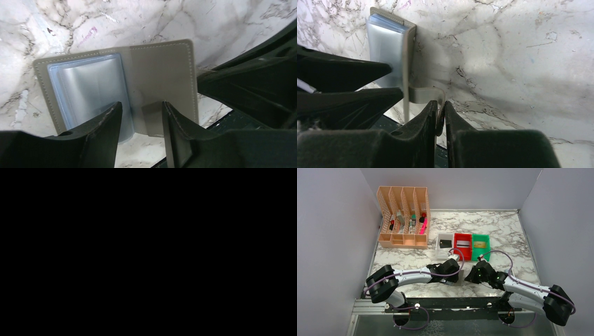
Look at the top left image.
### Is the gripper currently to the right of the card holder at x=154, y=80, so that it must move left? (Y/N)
N.

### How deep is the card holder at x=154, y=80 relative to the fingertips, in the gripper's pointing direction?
The approach-axis offset between the TCP and the card holder at x=154, y=80 is 1.8 cm.

